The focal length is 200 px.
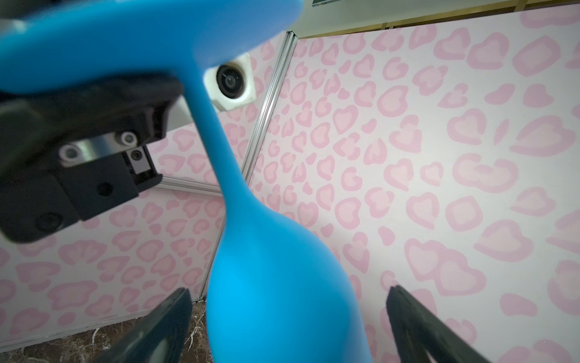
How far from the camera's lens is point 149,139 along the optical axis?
10.4 centimetres

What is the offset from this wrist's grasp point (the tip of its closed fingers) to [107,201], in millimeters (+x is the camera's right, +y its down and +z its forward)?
(-93, -41, 11)

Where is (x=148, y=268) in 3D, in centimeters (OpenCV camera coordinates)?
(-44.5, 25.6, 64.4)

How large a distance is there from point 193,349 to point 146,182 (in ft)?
2.15

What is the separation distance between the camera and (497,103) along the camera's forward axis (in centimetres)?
35.3

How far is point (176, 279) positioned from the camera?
28.31 inches

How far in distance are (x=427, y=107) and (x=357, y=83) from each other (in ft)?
0.60

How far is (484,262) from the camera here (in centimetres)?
33.0

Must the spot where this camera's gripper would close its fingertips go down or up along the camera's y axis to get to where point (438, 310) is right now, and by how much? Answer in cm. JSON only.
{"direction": "down", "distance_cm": 16.0}

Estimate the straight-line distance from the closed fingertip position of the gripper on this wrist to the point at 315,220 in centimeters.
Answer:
46.3

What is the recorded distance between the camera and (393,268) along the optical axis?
1.352ft

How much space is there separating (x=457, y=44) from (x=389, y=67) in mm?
126

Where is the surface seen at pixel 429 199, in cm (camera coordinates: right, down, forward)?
(27.3, 3.1, 39.4)

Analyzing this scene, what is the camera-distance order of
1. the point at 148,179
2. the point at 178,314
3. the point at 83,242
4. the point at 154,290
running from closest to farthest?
the point at 178,314, the point at 148,179, the point at 83,242, the point at 154,290

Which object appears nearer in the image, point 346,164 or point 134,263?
point 346,164

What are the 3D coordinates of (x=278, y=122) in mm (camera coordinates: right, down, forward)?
(-35, -193, 704)

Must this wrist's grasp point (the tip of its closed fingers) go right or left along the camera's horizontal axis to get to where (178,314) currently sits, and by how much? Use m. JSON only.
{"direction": "left", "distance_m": 0.046}

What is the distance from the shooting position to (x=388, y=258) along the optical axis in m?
0.42

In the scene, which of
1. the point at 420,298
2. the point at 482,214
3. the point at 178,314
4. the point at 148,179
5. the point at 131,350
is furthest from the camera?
the point at 420,298

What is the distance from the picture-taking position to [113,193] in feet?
0.35

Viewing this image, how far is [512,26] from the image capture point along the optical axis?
35.6cm

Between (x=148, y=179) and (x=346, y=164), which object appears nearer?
(x=148, y=179)

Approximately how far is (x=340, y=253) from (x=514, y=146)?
36.0 centimetres

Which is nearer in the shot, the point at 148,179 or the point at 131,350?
the point at 131,350

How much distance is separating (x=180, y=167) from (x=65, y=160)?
584 millimetres

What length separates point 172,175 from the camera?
1.985 ft

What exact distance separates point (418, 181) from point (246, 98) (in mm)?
399
